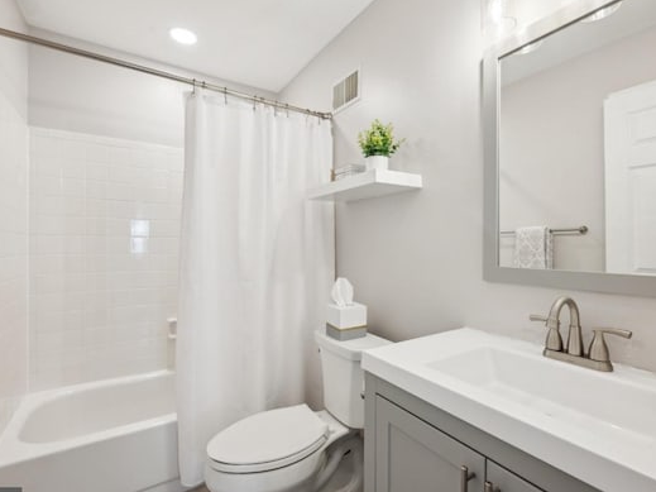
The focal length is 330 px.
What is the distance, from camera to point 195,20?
6.26 ft

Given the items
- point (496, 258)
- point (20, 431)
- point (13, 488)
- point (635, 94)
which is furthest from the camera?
point (20, 431)

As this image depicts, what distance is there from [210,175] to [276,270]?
0.60 meters

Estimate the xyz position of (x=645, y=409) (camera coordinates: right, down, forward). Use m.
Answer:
(0.71, 0.37, 0.72)

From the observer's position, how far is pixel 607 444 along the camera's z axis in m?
0.52

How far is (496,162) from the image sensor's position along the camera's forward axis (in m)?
1.15

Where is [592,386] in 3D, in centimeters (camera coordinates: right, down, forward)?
(66, 35, 81)

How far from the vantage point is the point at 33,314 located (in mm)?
2027

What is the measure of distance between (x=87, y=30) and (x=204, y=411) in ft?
7.60

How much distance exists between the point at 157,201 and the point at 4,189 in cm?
83

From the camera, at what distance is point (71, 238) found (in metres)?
2.14

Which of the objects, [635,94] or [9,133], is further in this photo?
[9,133]

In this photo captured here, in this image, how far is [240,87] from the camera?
267 cm

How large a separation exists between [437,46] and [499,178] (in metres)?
0.66

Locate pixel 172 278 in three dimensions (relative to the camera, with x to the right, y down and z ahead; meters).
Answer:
(-1.11, 0.24, 2.44)

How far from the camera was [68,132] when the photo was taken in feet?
7.01

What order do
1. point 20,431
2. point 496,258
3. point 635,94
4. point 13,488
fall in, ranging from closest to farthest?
point 635,94
point 496,258
point 13,488
point 20,431

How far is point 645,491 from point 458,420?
329 mm

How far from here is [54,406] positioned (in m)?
1.99

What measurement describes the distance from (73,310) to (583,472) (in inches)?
101

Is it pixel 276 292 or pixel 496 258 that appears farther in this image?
pixel 276 292

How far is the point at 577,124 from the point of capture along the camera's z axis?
962 millimetres
